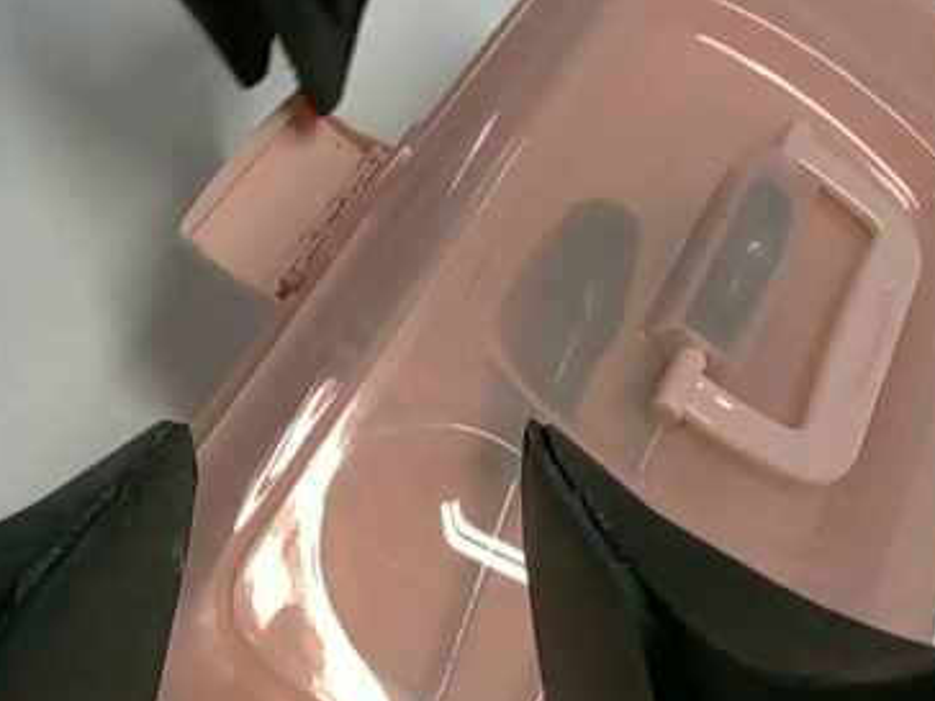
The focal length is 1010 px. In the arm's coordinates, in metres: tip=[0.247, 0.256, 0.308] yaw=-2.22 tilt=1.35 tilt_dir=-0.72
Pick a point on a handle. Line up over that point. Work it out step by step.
Handle: at (782, 319)
Spot straight below the gripper: (235, 582)
Offset right in the image ≈ 0.155 m
Offset up in the image ≈ 0.086 m
Image right, in the arm's axes = (cos(yaw), sin(yaw)) = (cos(-2.22), sin(-2.22)) = (-0.605, -0.797)
Image up, in the arm's axes = (-sin(yaw), cos(yaw)) = (0.797, -0.605)
Move = offset right · image right + offset up · image up = 0.155 · (-0.605, -0.797) + 0.086 · (0.797, -0.605) = (-0.025, -0.176) m
Goal = tip + move = (0.247, 0.256) + (-0.025, -0.176) = (0.222, 0.080) m
Distance to move = √((-0.025)² + (-0.176)²) = 0.178 m
Lined up before the move (within 0.02 m)? 0.178 ≥ 0.02, so no
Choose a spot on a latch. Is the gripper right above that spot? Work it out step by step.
Latch: at (276, 209)
Spot straight below the gripper: (235, 582)
Offset right in the image ≈ 0.018 m
Offset up in the image ≈ 0.154 m
Image right, in the arm's axes = (cos(yaw), sin(yaw)) = (cos(-2.22), sin(-2.22)) = (-0.605, -0.797)
Image up, in the arm's axes = (-sin(yaw), cos(yaw)) = (0.797, -0.605)
Move = offset right · image right + offset up · image up = 0.018 · (-0.605, -0.797) + 0.154 · (0.797, -0.605) = (0.112, -0.108) m
Goal = tip + move = (0.247, 0.256) + (0.112, -0.108) = (0.359, 0.148) m
Distance to move = √(0.112² + (-0.108)²) = 0.156 m
Lined up (within 0.02 m)? 0.156 ≥ 0.02, so no
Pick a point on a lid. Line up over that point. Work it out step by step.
Lid: at (782, 16)
Spot straight below the gripper: (235, 582)
Offset right in the image ≈ 0.170 m
Offset up in the image ≈ 0.203 m
Image right, in the arm's axes = (cos(yaw), sin(yaw)) = (cos(-2.22), sin(-2.22)) = (-0.605, -0.797)
Image up, in the arm's axes = (-sin(yaw), cos(yaw)) = (0.797, -0.605)
Move = offset right · image right + offset up · image up = 0.170 · (-0.605, -0.797) + 0.203 · (0.797, -0.605) = (0.059, -0.258) m
Goal = tip + move = (0.247, 0.256) + (0.059, -0.258) = (0.306, -0.002) m
Distance to move = √(0.059² + (-0.258)²) = 0.265 m
Lined up before the move (within 0.02 m)? 0.265 ≥ 0.02, so no
